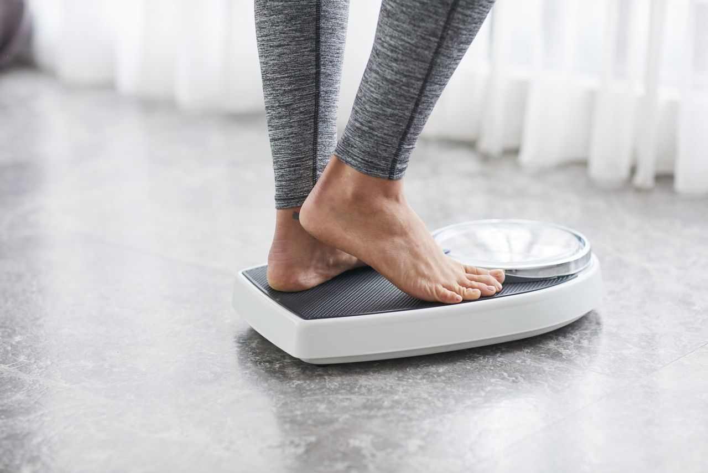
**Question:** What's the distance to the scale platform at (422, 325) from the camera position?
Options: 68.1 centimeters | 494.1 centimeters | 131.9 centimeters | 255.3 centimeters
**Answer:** 131.9 centimeters

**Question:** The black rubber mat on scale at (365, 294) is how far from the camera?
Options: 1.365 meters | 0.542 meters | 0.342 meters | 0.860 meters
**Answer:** 1.365 meters

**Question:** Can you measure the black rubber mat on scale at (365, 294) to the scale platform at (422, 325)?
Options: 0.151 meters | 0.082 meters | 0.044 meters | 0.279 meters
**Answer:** 0.082 meters

